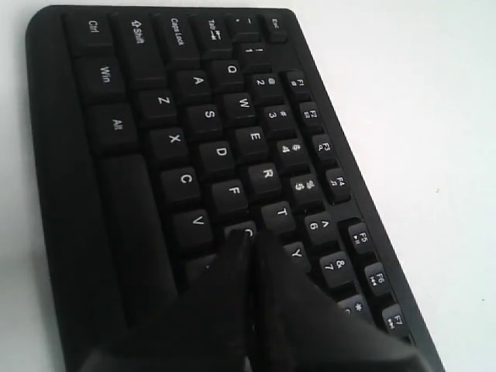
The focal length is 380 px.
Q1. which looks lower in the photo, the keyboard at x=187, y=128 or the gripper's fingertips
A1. the gripper's fingertips

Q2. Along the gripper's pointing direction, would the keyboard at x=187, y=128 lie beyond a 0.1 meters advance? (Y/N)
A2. N

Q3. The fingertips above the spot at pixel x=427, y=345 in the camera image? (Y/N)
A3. Y

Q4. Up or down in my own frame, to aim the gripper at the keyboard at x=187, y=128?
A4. up

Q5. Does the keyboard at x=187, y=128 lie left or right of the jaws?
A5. left

